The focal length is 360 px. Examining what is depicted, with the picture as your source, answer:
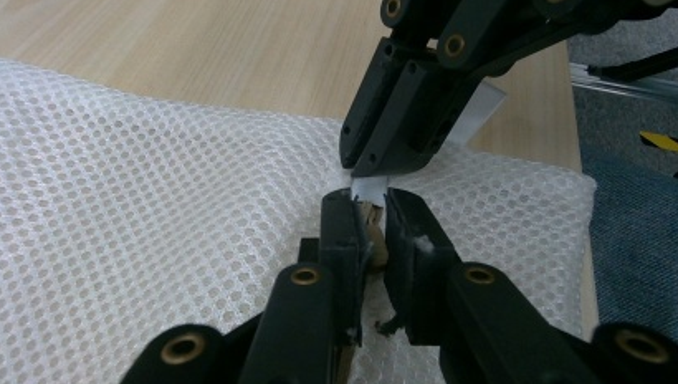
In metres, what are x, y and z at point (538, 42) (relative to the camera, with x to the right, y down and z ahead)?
(0.043, -0.033, 0.077)

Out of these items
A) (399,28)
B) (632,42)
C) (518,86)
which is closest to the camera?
(399,28)

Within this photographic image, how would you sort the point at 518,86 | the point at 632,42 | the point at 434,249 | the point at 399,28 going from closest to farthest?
the point at 434,249 < the point at 399,28 < the point at 518,86 < the point at 632,42

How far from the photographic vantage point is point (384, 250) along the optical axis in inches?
3.47

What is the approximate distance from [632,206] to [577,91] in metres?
1.179

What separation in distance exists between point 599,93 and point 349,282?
138.5 centimetres

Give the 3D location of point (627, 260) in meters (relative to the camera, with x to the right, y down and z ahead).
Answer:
(0.133, 0.032, 0.164)

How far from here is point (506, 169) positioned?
0.120 metres

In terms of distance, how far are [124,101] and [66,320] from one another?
7.7cm

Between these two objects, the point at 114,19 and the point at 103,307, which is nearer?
the point at 103,307

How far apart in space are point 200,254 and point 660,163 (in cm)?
130.8

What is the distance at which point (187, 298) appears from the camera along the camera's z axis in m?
0.103

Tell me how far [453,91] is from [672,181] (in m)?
0.165

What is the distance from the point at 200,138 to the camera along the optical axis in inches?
5.04

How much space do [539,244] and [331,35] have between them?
0.124 metres

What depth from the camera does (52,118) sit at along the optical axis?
12.8 centimetres

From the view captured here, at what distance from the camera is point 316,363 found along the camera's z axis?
0.151 feet

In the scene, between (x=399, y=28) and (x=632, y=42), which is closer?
(x=399, y=28)

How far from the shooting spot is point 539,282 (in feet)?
0.337

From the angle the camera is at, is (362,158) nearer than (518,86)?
Yes

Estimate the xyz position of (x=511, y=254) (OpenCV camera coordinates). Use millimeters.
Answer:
(51, 18, 104)

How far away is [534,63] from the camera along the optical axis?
6.36 inches

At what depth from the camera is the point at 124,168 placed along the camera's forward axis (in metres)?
0.124
